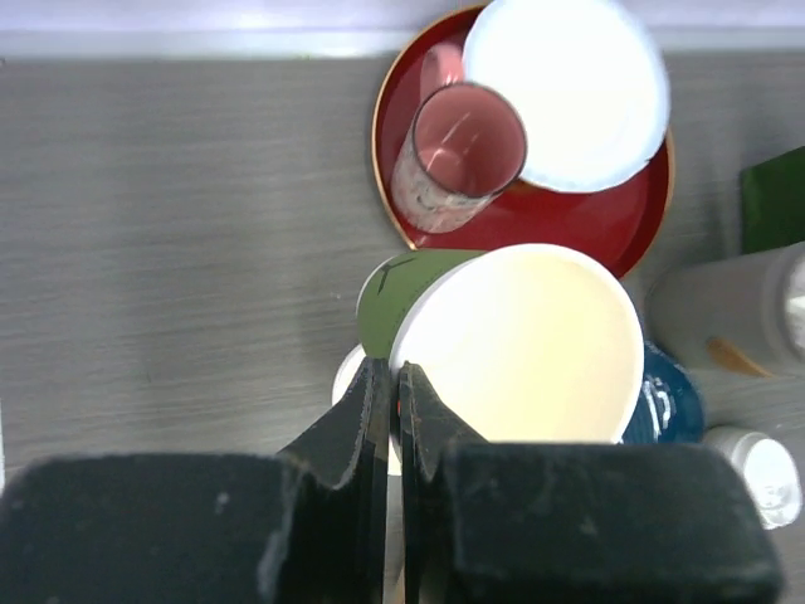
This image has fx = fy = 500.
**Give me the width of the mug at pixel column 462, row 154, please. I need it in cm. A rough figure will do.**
9

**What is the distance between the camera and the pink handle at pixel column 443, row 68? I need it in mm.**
453

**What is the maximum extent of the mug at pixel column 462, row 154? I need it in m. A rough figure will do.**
0.12

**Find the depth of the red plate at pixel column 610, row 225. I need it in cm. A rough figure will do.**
50

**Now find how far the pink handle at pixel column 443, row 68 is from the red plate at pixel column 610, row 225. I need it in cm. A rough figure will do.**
23

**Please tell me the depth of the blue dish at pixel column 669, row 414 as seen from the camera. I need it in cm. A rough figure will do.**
47

